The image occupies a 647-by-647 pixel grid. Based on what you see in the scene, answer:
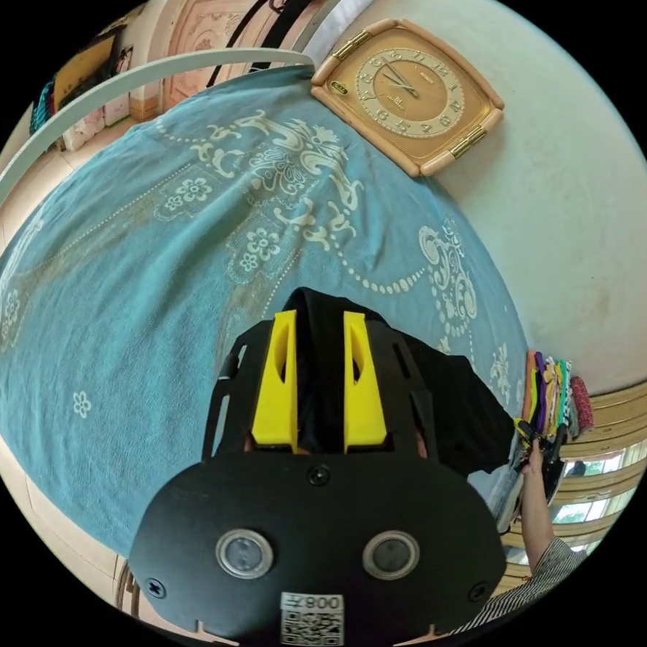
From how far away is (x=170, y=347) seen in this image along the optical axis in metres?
0.18

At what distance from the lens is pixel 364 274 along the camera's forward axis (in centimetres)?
32.4

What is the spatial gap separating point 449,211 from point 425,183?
0.447 ft

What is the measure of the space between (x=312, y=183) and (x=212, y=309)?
10.70 inches

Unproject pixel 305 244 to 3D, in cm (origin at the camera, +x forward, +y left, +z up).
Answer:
(28.1, 2.6, 11.4)

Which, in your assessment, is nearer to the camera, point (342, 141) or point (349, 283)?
point (349, 283)

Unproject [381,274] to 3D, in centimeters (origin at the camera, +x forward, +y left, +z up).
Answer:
(34.4, -10.1, 8.5)

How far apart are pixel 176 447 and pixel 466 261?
2.660 feet

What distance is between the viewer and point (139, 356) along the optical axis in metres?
0.16

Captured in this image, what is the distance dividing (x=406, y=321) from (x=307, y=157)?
0.37 m

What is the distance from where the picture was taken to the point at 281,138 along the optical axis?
0.30 metres

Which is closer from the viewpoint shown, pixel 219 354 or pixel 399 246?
pixel 219 354

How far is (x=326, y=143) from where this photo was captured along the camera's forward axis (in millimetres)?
351

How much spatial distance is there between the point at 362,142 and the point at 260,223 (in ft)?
1.44

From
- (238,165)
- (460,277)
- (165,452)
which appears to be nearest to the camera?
(165,452)

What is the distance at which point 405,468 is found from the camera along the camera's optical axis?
0.05 metres

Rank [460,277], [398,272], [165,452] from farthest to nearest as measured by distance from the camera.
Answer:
[460,277] → [398,272] → [165,452]

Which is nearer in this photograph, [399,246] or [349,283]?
[349,283]

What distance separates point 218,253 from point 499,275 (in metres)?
1.12

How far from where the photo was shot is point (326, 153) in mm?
344

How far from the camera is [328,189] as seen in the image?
32.3 cm

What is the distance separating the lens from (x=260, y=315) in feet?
0.77

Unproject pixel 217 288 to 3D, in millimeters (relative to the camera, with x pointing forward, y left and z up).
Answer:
(216, 123, 41)
